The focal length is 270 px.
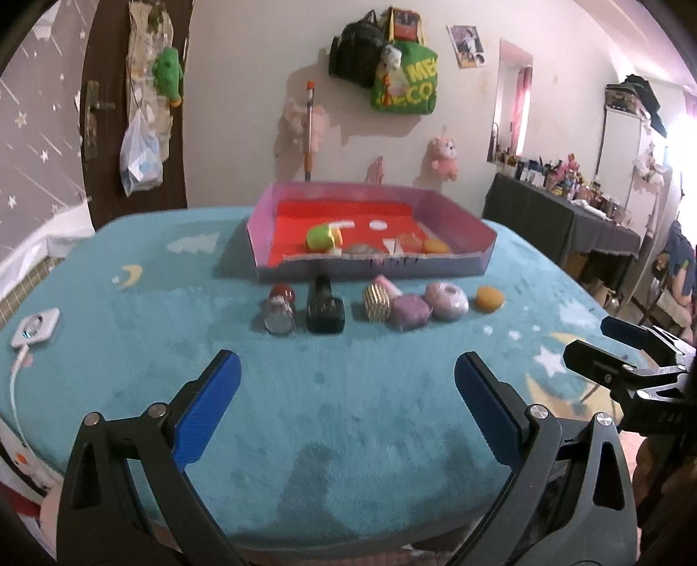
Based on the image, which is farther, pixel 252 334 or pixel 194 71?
pixel 194 71

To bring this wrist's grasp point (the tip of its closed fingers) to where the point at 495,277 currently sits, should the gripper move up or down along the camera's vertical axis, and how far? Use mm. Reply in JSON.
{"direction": "up", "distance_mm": 35}

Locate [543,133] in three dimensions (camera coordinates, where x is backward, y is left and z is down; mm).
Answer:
(-1293, -1375, -1005)

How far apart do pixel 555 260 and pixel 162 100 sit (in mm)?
1909

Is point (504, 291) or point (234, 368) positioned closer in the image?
point (234, 368)

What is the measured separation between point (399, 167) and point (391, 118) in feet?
0.918

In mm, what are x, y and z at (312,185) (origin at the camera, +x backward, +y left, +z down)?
(-459, 60, -165)

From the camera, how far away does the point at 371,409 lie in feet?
0.585

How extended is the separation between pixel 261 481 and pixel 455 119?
165.1cm

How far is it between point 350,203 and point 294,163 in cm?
96.3

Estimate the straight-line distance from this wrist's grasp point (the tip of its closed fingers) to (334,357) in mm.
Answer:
95

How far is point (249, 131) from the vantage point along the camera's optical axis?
1.157 m

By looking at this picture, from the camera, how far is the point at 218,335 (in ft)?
0.739

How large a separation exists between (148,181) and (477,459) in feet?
3.643

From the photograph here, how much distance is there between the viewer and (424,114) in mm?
1120

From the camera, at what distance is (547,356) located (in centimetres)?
22.1

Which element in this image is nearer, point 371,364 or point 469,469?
point 469,469

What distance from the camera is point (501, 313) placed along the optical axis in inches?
11.18

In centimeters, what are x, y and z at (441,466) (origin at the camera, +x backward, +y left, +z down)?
(-13.8, -6.3, 12.6)

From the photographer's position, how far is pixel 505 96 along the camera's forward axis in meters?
1.161

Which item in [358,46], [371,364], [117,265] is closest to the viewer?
[371,364]

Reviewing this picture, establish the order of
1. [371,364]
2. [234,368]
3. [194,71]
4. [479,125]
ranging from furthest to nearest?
[479,125], [194,71], [371,364], [234,368]

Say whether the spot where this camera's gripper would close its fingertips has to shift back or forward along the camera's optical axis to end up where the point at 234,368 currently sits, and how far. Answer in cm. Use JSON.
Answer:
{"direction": "back", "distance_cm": 2.7}

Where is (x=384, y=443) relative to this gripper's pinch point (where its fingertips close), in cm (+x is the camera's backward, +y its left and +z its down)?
(-2.5, -2.6, 7.7)

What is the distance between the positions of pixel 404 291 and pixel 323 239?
0.127 metres

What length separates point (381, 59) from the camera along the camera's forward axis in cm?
88.9

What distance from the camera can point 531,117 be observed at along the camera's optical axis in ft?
4.026
